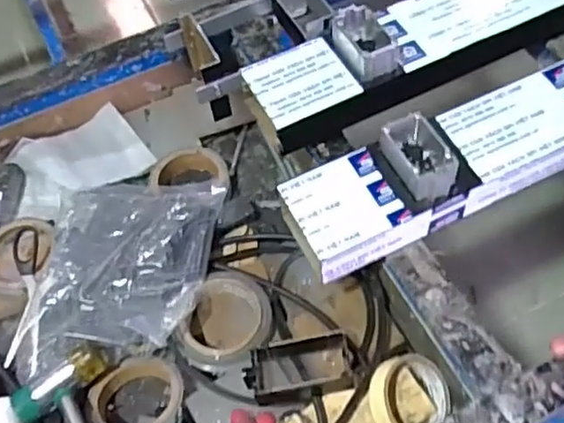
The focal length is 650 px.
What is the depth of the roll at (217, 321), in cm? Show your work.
Opposite edges: (221, 271), (221, 371)
True span ≈ 11.1 cm
Apparent span = 371 − 271 = 100 px
Depth = focal length × true span ÷ apparent span = 650 × 11.1 ÷ 100 = 72.2 cm
